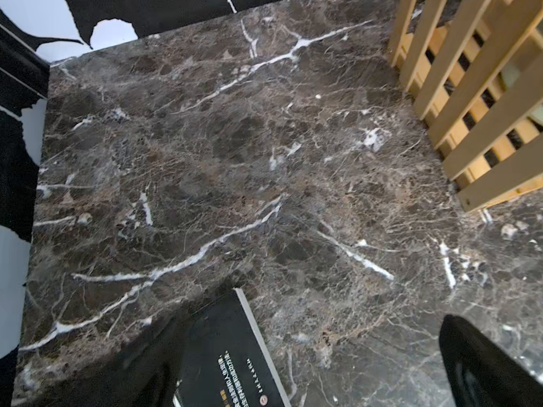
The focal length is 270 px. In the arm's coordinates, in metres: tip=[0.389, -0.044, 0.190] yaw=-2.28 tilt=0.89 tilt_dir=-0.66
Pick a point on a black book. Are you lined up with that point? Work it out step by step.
Black book: at (230, 388)
Spot straight below the gripper: (322, 312)
Offset right in the picture ≈ -0.077 m
Offset up in the picture ≈ -0.053 m
Picture right, in the arm's axes = (cos(yaw), sin(yaw)) = (cos(-2.28), sin(-2.28)) = (-0.651, -0.759)
Picture up, in the arm's axes = (-sin(yaw), cos(yaw)) = (0.759, -0.651)
Move = offset right × picture right + offset up × picture up = -0.077 × (-0.651, -0.759) + (-0.053) × (0.759, -0.651) = (0.010, 0.093) m
New position = tip + move = (0.389, -0.044) + (0.010, 0.093) = (0.399, 0.049) m
Distance to move = √(0.010² + 0.093²) = 0.094 m
Lined up (within 0.02 m)? 0.094 ≥ 0.02, so no
